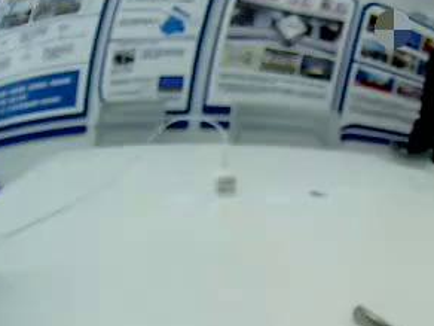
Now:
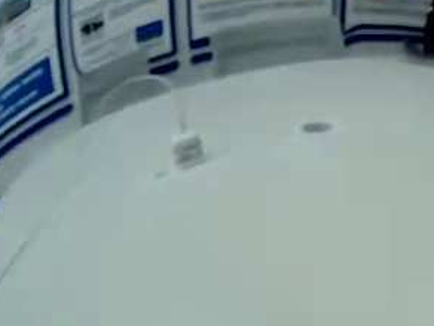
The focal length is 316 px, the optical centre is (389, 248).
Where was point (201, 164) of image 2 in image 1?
[233, 197]
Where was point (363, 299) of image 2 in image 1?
[350, 281]
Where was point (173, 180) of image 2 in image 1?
[207, 203]
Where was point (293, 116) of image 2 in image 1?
[302, 183]
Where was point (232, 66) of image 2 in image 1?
[244, 137]
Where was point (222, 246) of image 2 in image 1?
[254, 243]
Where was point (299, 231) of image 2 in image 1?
[309, 245]
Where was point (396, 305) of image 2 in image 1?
[371, 286]
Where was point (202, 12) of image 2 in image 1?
[220, 81]
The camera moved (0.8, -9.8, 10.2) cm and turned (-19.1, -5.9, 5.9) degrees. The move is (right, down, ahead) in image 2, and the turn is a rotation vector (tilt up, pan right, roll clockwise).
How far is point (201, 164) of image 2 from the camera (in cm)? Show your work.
In image 1: (233, 197)
Lens distortion: too large to triangulate
Depth by eye ≈ 30.9 cm
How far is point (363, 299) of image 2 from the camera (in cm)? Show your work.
In image 1: (350, 281)
Lens distortion: small
Corrected for the turn = (350, 281) rotated by (19.1, 5.9, -5.9) degrees = (381, 177)
Disparity in y = 177 − 299 = -122 px
Pixels from centre = 177 − 248 = -71 px
Depth = (focal length × move down − pixels from centre × move ahead) ÷ disparity = (316 × (-9.8) − (-71) × 10.2) ÷ (-122) = (-3096.8 − (-724.2)) ÷ (-122) = -2372.6 ÷ (-122) = 19.4 cm
